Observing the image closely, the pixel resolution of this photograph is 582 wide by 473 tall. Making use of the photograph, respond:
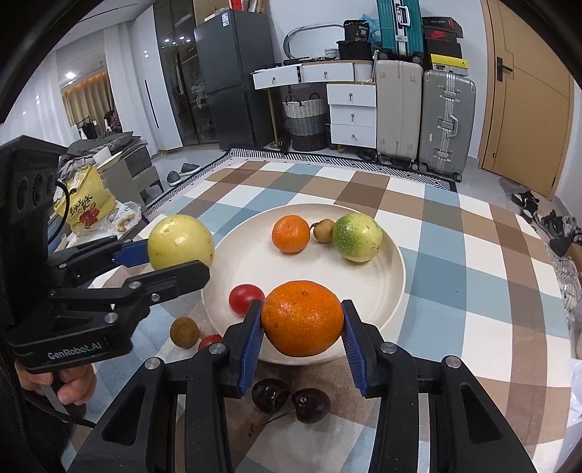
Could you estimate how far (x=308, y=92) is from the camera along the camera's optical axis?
170.2 cm

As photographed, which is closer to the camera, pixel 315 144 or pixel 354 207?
pixel 354 207

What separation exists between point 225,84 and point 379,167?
5.555ft

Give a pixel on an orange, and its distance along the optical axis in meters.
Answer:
(302, 318), 0.103 meters

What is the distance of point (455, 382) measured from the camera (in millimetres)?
53

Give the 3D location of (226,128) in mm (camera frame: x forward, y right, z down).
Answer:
(2045, -812, -1324)

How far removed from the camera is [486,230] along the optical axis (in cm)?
27.7

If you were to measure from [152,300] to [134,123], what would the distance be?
4126 mm

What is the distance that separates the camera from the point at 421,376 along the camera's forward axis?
65mm

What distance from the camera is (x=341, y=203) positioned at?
1.173ft

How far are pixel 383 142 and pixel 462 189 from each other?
728 mm

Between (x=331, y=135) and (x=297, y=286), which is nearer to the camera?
(x=297, y=286)

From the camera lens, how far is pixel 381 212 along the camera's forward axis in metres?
0.332

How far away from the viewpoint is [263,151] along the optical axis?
2.074 metres

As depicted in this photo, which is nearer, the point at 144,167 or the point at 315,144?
the point at 144,167

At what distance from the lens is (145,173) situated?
1501mm

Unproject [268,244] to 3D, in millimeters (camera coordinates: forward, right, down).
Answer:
(296, -44, -10)

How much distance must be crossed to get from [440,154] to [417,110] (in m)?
0.370
